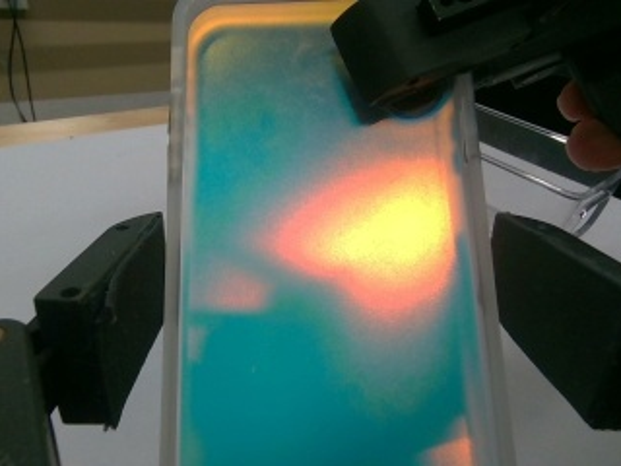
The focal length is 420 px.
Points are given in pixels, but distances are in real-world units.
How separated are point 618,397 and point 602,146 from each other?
7.8cm

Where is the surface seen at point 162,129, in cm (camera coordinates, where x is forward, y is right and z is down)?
(40.0, -14.4, -10.1)

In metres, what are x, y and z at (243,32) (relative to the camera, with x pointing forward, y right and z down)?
(0.104, -0.017, -0.050)

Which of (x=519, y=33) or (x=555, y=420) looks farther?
(x=555, y=420)

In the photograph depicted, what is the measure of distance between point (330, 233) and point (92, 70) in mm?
1425

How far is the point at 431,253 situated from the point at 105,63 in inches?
56.56

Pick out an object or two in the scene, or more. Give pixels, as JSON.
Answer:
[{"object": "clear bumper", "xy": [173, 241]}]

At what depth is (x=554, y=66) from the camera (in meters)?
0.130

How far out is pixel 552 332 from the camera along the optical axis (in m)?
0.085

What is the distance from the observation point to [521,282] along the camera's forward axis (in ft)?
0.301

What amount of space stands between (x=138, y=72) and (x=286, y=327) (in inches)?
57.80

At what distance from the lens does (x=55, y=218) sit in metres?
0.264

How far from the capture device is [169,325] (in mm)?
84

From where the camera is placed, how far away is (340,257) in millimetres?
91

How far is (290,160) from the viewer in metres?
0.098

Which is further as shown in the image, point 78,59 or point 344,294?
point 78,59

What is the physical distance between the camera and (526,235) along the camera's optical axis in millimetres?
91

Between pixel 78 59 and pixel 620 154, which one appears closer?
pixel 620 154
